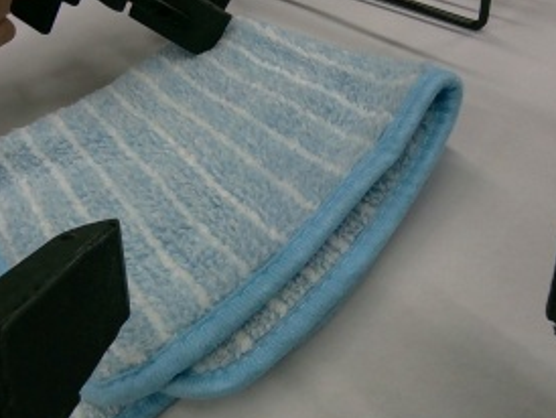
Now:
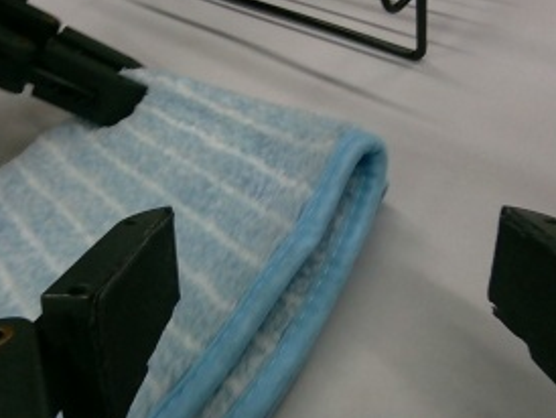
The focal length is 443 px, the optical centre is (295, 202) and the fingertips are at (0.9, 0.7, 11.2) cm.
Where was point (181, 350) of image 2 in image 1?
[266, 239]
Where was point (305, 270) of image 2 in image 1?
[380, 186]
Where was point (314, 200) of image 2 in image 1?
[395, 124]
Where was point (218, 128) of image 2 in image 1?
[301, 69]
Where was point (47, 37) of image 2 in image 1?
out of view
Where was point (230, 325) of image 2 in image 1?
[313, 221]
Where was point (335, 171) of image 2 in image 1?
[418, 99]
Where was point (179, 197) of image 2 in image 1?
[266, 122]
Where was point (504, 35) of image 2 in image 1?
out of view
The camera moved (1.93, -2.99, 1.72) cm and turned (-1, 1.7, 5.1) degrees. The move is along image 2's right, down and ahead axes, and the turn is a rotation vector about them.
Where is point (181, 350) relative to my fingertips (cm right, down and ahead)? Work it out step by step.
Match in image 1: (266, 239)
Lens distortion: small
Corrected for the turn = (266, 239) rotated by (1, -1.7, -5.1) degrees = (256, 234)
Shift in y = 234 - 350 = -116 px
Pixels from centre = 234 - 202 = 32 px
Depth = (focal length * move down - pixels from centre * move ahead) / shift = (443 * (-2.99) - 32 * 1.72) / (-116) = (-1324.57 - 55.04) / (-116) = -1379.61 / (-116) = 11.9 cm
Right of the camera = (x - centre x) * depth / focal length = (181 - 295) * 11.9 / 443 = -3.1 cm
Down from the camera = (y - centre y) * depth / focal length = (350 - 202) * 11.9 / 443 = 4.0 cm
From the fingertips = (right, down, depth) - fingertips = (-3.1, 4.0, 11.9) - (0.9, 0.7, 11.2) = (-4.0, 3.3, 0.7) cm
Between the fingers? no
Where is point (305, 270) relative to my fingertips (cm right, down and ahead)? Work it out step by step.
Match in image 1: (380, 186)
Lens distortion: small
Corrected for the turn = (380, 186) rotated by (1, -1.7, -5.1) degrees = (364, 171)
Shift in y = 171 - 270 = -99 px
Pixels from centre = 171 - 202 = -31 px
Depth = (focal length * move down - pixels from centre * move ahead) / shift = (443 * (-2.99) - (-31) * 1.72) / (-99) = (-1324.57 - (-53.32)) / (-99) = -1271.25 / (-99) = 12.8 cm
Right of the camera = (x - centre x) * depth / focal length = (305 - 295) * 12.8 / 443 = 0.3 cm
Down from the camera = (y - centre y) * depth / focal length = (270 - 202) * 12.8 / 443 = 2.0 cm
From the fingertips = (right, down, depth) - fingertips = (0.3, 2.0, 12.8) - (0.9, 0.7, 11.2) = (-0.6, 1.3, 1.6) cm
Between the fingers? maybe
